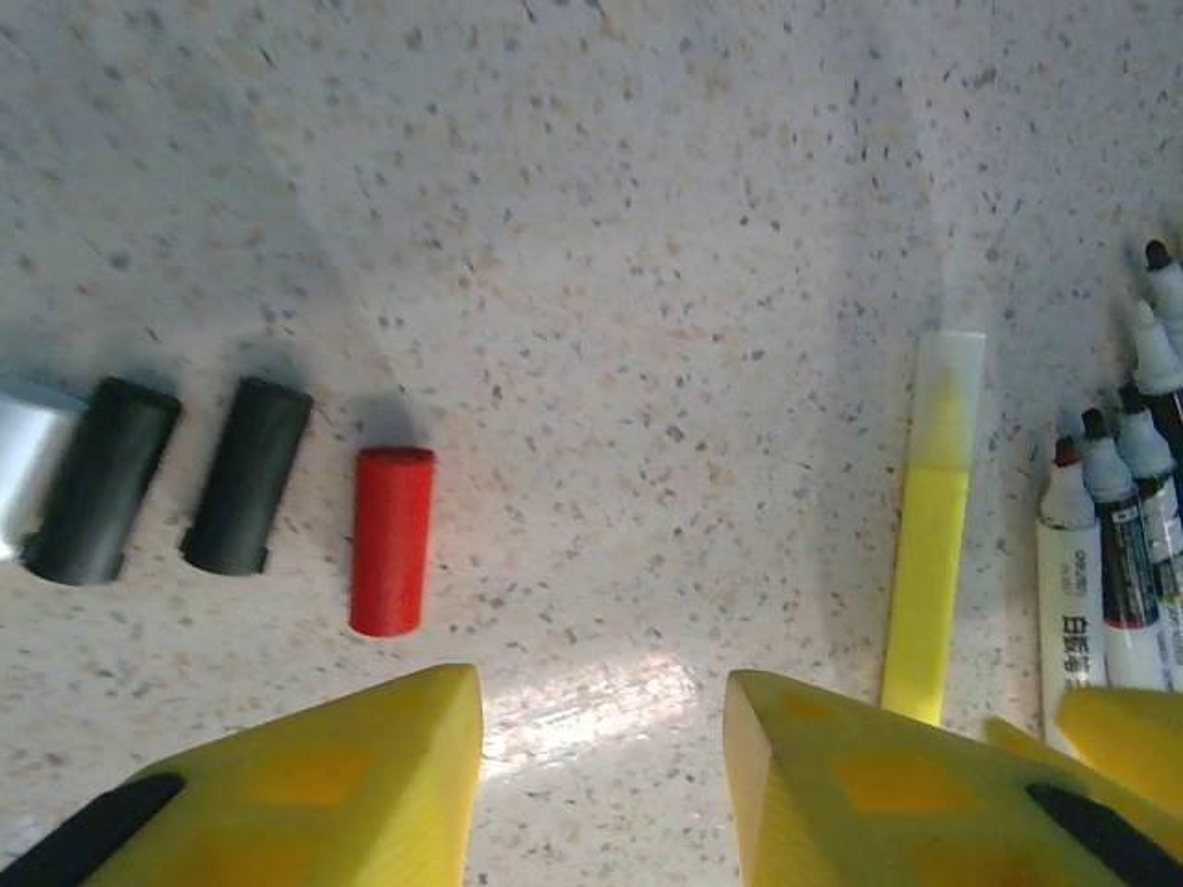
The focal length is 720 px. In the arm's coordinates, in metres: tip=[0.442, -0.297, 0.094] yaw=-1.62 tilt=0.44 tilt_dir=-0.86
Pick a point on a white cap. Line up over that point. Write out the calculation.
White cap: at (39, 414)
Where the gripper would land: (492, 534)
Gap right in the image ≈ -0.082 m
Gap up in the image ≈ 0.033 m
Image right, in the arm's axes = (cos(yaw), sin(yaw)) = (cos(-1.62), sin(-1.62)) = (-0.049, -0.999)
Image up, in the arm's axes = (-sin(yaw), cos(yaw)) = (0.999, -0.049)
Move = gap right · image right + gap up · image up = -0.082 · (-0.049, -0.999) + 0.033 · (0.999, -0.049) = (0.037, 0.080) m
New position = tip + move = (0.442, -0.297) + (0.037, 0.080) = (0.479, -0.217) m
Distance to move = √(0.037² + 0.080²) = 0.088 m
Lined up before moving (within 0.02 m)? 0.088 ≥ 0.02, so no
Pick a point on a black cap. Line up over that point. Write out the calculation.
Black cap: at (224, 544)
Where the gripper would land: (492, 534)
Gap right in the image ≈ -0.055 m
Gap up in the image ≈ 0.006 m
Image right, in the arm's axes = (cos(yaw), sin(yaw)) = (cos(-1.62), sin(-1.62)) = (-0.049, -0.999)
Image up, in the arm's axes = (-sin(yaw), cos(yaw)) = (0.999, -0.049)
Move = gap right · image right + gap up · image up = -0.055 · (-0.049, -0.999) + 0.006 · (0.999, -0.049) = (0.009, 0.055) m
New position = tip + move = (0.442, -0.297) + (0.009, 0.055) = (0.451, -0.242) m
Distance to move = √(0.009² + 0.055²) = 0.056 m
Lined up before moving (within 0.02 m)? 0.056 ≥ 0.02, so no
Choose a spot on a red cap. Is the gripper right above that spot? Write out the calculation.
Red cap: at (392, 507)
Where the gripper would land: (492, 534)
Gap right in the image ≈ -0.023 m
Gap up in the image ≈ 0.012 m
Image right, in the arm's axes = (cos(yaw), sin(yaw)) = (cos(-1.62), sin(-1.62)) = (-0.049, -0.999)
Image up, in the arm's axes = (-sin(yaw), cos(yaw)) = (0.999, -0.049)
Move = gap right · image right + gap up · image up = -0.023 · (-0.049, -0.999) + 0.012 · (0.999, -0.049) = (0.013, 0.022) m
New position = tip + move = (0.442, -0.297) + (0.013, 0.022) = (0.455, -0.275) m
Distance to move = √(0.013² + 0.022²) = 0.026 m
Lined up (within 0.02 m)? 0.026 ≥ 0.02, so no
